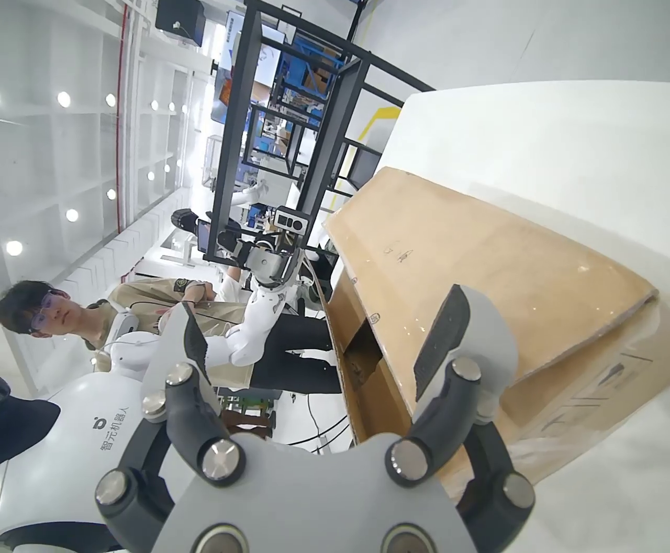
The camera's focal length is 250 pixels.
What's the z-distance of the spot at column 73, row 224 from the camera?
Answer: 3598 mm
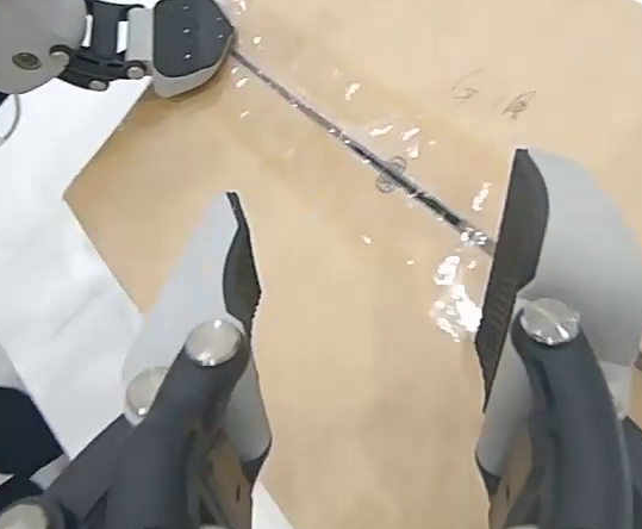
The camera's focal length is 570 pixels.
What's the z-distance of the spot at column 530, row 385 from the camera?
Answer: 78 mm
